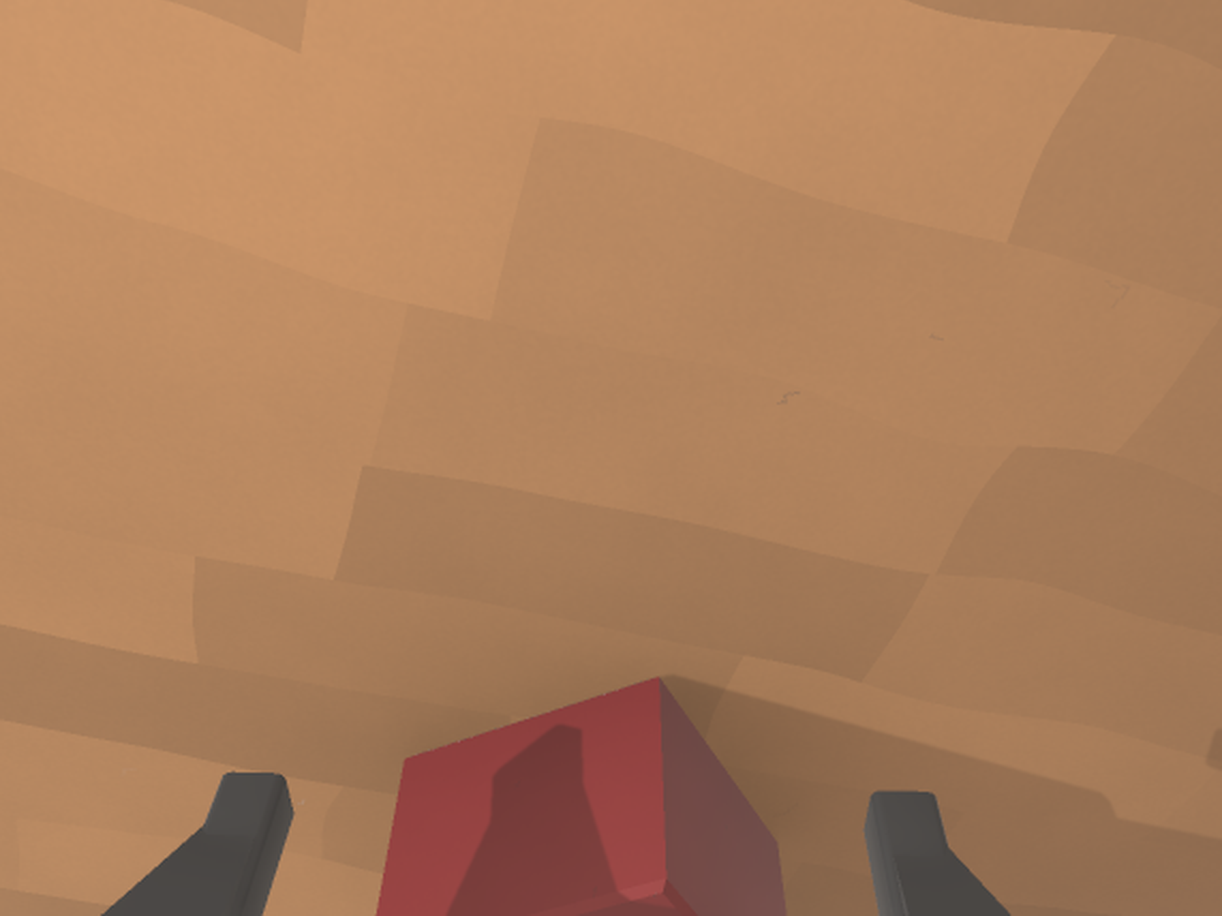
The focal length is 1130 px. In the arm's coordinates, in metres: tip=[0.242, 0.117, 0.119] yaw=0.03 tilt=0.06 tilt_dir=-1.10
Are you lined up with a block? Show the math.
Block: pixel (581, 820)
Going straight down, the gripper lands at: (582, 644)
Error right in the image ≈ 0.001 m
Error up in the image ≈ -0.011 m
Image right, in the arm's axes = (cos(yaw), sin(yaw)) = (cos(0.03), sin(0.03)) = (1.000, 0.030)
Image up, in the arm's axes = (-sin(yaw), cos(yaw)) = (-0.030, 1.000)
Move = error right · image right + error up · image up = 0.001 · (1.000, 0.030) + (-0.011) · (-0.030, 1.000) = (0.001, -0.011) m
New position = tip + move = (0.242, 0.117) + (0.001, -0.011) = (0.243, 0.106) m
Length of the move = √(0.001² + (-0.011)²) = 0.011 m
Lined up (within 0.02 m)? 0.011 < 0.02, so yes
